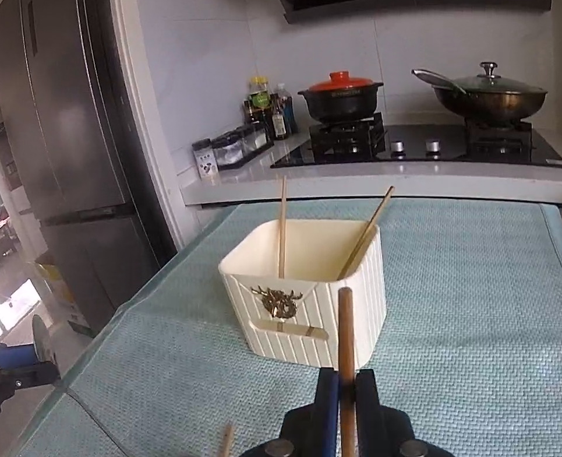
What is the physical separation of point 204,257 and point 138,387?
332 millimetres

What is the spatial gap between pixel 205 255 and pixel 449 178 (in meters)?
0.527

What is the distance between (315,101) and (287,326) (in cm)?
78.5

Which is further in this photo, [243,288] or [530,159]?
[530,159]

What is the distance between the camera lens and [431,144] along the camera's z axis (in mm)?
800

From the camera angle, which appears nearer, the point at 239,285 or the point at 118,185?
the point at 239,285

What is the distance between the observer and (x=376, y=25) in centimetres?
109.3

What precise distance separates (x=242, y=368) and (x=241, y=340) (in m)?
0.051

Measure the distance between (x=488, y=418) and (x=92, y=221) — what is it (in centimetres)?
131.9

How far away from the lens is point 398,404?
31.7cm

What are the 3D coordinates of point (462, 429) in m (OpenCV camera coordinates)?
(0.167, 0.188, 0.266)

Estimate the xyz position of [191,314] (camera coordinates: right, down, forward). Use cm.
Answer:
(-14.6, 13.3, 55.2)

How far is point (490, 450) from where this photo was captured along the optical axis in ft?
0.776

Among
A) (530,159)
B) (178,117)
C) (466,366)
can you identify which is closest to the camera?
(466,366)

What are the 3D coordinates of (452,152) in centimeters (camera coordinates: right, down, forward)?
(41.8, -20.4, 81.3)

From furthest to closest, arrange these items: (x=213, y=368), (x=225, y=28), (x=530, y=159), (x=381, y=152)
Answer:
(x=225, y=28) → (x=381, y=152) → (x=530, y=159) → (x=213, y=368)

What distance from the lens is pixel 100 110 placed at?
930 millimetres

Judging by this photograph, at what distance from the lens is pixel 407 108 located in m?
1.188

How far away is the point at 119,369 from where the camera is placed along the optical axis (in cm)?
47.4

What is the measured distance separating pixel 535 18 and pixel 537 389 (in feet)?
3.913

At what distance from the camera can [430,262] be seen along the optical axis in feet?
1.720

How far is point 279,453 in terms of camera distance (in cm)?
6.8

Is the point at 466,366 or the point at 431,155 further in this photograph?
the point at 431,155
